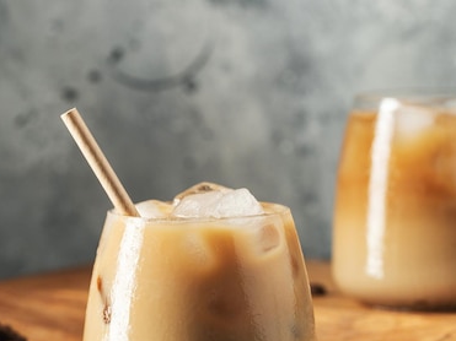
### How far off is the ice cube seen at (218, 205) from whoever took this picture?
71.0 cm

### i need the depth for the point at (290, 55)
108.7 cm

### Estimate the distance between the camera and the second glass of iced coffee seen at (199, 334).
69.8 cm

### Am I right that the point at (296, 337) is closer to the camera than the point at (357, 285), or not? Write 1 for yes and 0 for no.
1

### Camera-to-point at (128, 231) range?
71.3 cm

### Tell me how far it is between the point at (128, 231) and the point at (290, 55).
39.7 cm

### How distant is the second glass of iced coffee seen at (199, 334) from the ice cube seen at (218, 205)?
5.1 cm

